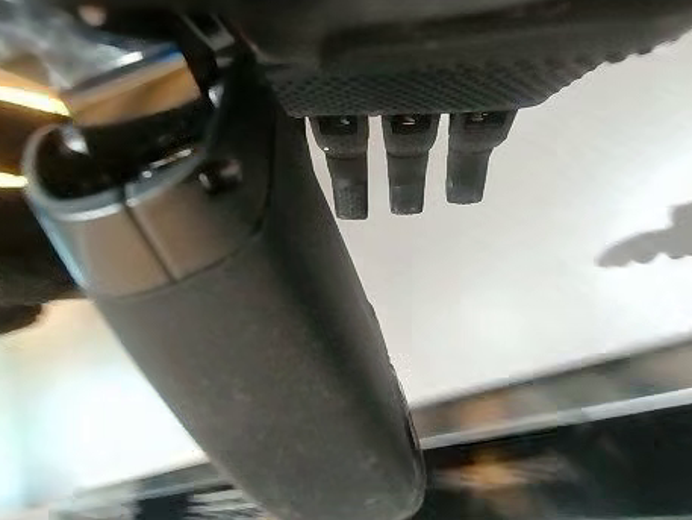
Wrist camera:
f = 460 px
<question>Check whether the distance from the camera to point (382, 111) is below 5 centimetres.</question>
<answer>no</answer>
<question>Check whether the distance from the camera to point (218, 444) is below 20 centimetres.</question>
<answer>yes</answer>
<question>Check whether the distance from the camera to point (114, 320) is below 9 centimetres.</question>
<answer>yes</answer>
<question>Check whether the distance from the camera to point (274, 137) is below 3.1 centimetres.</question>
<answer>no</answer>
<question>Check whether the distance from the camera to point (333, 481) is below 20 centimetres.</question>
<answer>yes</answer>
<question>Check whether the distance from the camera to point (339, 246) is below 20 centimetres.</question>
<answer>yes</answer>
